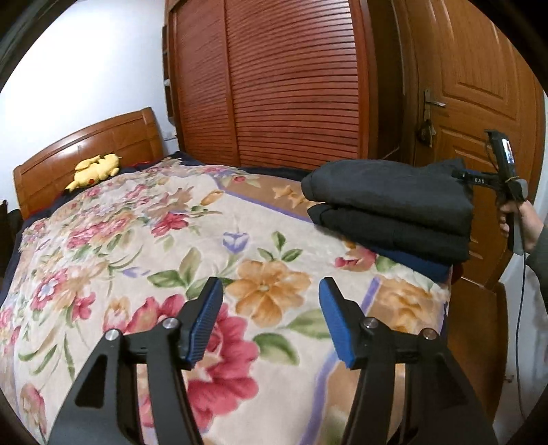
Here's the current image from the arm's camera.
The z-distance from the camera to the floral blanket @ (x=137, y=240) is 558mm.
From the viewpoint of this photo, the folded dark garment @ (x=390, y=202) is 327mm away.
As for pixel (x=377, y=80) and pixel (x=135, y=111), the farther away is pixel (x=135, y=111).
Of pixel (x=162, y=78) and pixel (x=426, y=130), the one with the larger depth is pixel (x=162, y=78).
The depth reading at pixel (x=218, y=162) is 1253mm.
